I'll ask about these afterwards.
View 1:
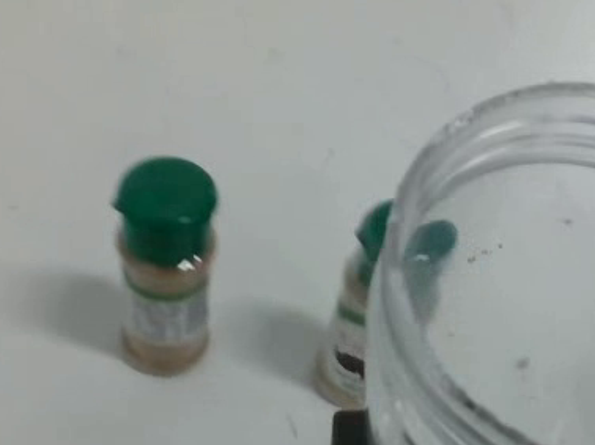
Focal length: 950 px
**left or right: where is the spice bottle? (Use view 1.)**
left

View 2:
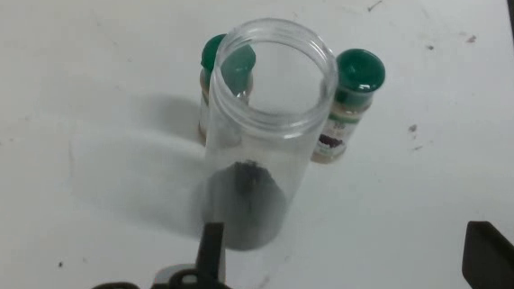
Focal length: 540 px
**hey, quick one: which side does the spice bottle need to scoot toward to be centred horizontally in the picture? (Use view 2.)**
left

